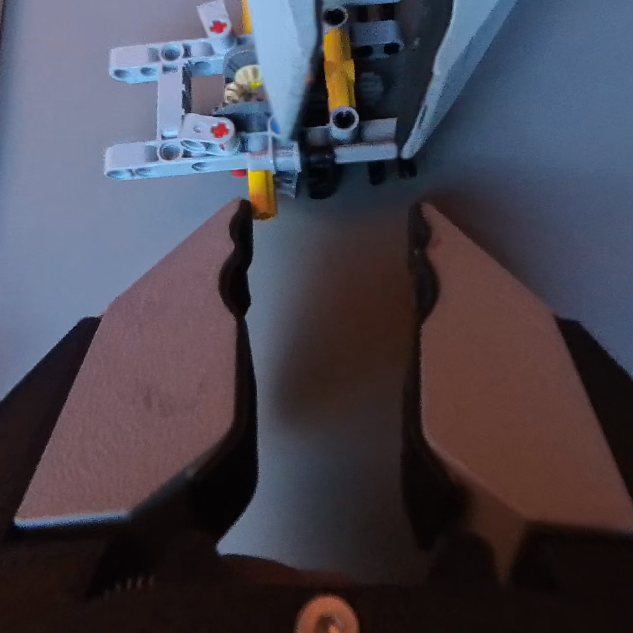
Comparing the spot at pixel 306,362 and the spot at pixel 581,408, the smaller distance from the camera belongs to the spot at pixel 581,408.
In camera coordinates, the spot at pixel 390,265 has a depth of 15.1 centimetres.
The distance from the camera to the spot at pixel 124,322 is 9.4 centimetres.
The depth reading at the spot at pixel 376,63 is 15.2 centimetres.
